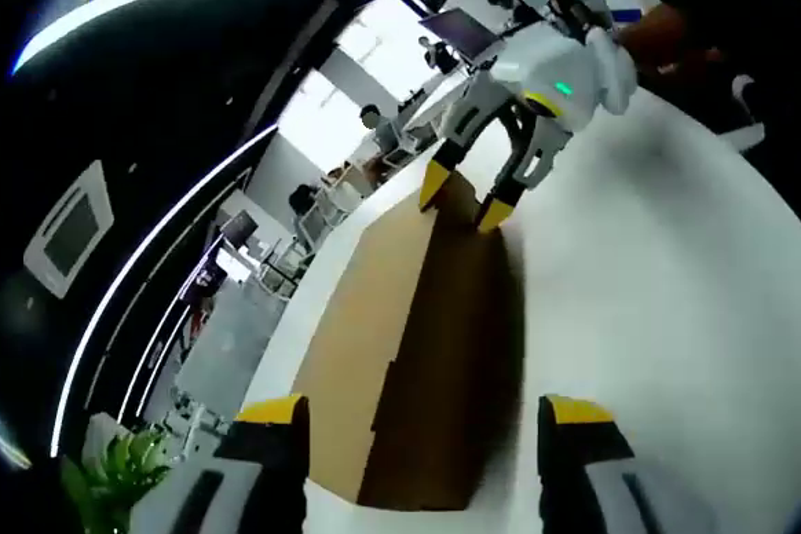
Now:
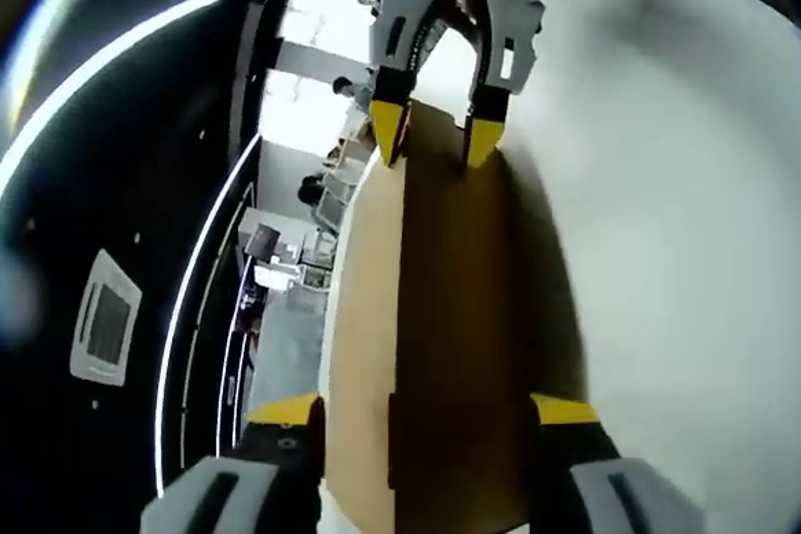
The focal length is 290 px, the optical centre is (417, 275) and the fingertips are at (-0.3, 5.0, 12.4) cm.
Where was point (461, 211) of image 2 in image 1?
[463, 259]
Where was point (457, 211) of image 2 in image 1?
[461, 258]
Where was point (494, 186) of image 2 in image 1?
[488, 249]
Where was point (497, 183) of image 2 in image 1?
[491, 248]
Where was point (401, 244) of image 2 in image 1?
[419, 273]
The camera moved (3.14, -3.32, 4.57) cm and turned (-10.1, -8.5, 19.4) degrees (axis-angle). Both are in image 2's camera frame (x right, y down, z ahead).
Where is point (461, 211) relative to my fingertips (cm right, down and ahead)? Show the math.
Match in image 1: (463, 259)
Lens distortion: small
With the camera's turn undone = (463, 259) rotated by (10.1, 8.5, -19.4) degrees = (492, 183)
Disparity in x = 492 - 461 = 31 px
Pixels from centre = 492 - 417 = 75 px
Depth = (focal length · move right - pixels from centre · move ahead) / disparity = (290 · 3.14 - 75 · 4.57) / 31 = (910.6 - 342.75) / 31 = 567.85 / 31 = 18.3 cm
Right of the camera = (x - centre x) · depth / focal length = (461 - 417) · 18.3 / 290 = 2.8 cm
Down from the camera = (y - centre y) · depth / focal length = (211 - 275) · 18.3 / 290 = -4.0 cm
From the fingertips = (right, down, depth) - fingertips = (2.8, -4.0, 18.3) - (-0.3, 5.0, 12.4) = (3.1, -9.0, 5.9) cm
Would the fingertips close on that exact spot? no
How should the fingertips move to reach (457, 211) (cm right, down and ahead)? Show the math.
Match in image 1: (461, 258)
Lens distortion: small
With the camera's turn undone = (461, 258) rotated by (10.1, 8.5, -19.4) degrees = (490, 183)
Disparity in x = 490 - 457 = 33 px
Pixels from centre = 490 - 417 = 73 px
Depth = (focal length · move right - pixels from centre · move ahead) / disparity = (290 · 3.14 - 73 · 4.57) / 33 = (910.6 - 333.61) / 33 = 576.99 / 33 = 17.5 cm
Right of the camera ≈ 2.5 cm
Down from the camera ≈ -4.0 cm
From the fingertips = (right, down, depth) - fingertips = (2.5, -4.0, 17.5) - (-0.3, 5.0, 12.4) = (2.8, -9.0, 5.1) cm
Would the fingertips close on that exact spot? no
